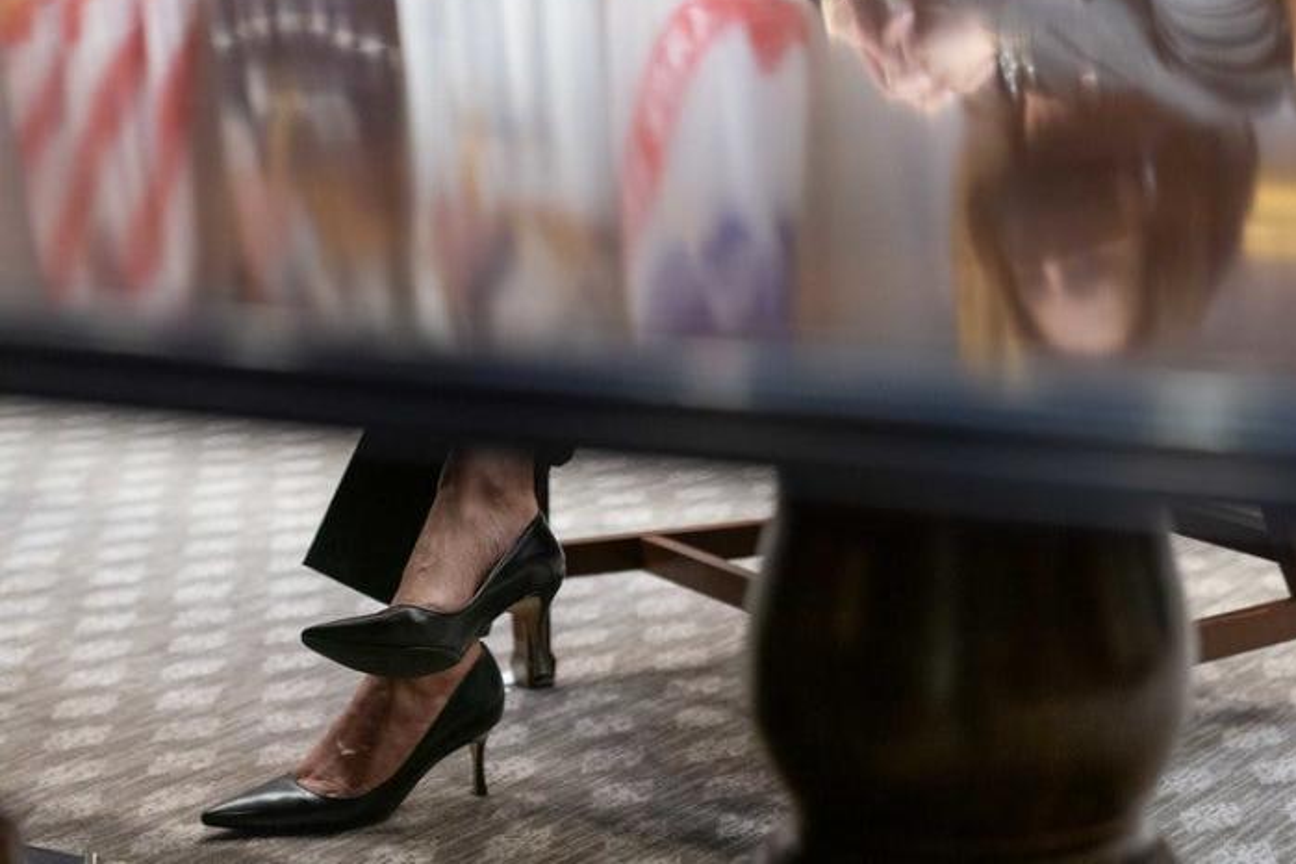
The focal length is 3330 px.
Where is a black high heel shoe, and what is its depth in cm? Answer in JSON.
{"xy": [388, 796], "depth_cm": 241.1}
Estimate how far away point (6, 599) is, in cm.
297.2
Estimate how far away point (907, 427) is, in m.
1.093
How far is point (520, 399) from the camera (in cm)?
111.3
